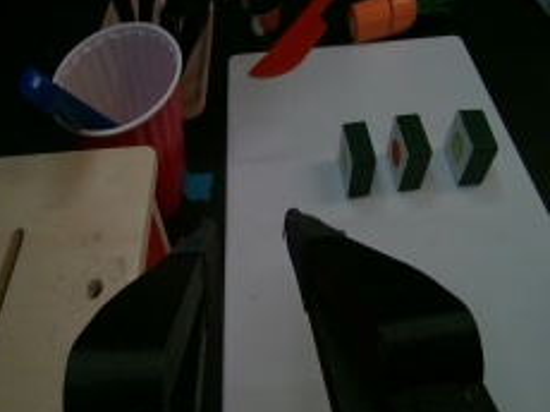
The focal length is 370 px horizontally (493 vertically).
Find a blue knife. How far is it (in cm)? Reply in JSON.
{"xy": [46, 97], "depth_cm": 19.6}
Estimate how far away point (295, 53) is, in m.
0.416
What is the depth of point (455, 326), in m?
0.072
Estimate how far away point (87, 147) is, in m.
0.243
